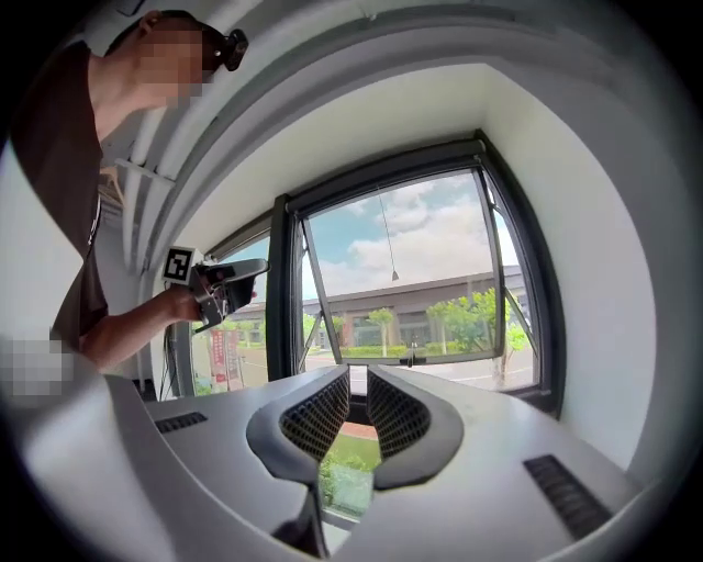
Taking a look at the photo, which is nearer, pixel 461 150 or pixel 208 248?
pixel 461 150

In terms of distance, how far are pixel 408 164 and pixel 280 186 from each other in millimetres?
511

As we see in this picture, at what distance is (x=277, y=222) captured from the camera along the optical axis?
641 millimetres

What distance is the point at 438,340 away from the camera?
63.5cm

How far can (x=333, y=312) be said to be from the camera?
2.624ft

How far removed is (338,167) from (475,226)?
0.552 metres

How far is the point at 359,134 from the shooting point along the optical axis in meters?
0.423

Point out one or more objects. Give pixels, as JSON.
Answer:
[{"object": "cord", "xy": [388, 237]}]

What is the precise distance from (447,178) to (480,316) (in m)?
0.551

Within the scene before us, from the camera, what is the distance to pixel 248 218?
0.788 metres

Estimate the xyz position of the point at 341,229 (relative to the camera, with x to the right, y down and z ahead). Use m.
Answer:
(-0.056, -0.220, 0.651)

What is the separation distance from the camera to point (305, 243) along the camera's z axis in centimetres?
68.3

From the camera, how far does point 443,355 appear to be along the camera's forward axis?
631 mm

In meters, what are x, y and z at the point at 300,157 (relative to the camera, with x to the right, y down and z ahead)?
(-0.193, -0.448, 0.487)

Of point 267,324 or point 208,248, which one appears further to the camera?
point 208,248

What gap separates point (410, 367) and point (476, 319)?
0.352 metres

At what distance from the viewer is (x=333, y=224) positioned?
0.658 m
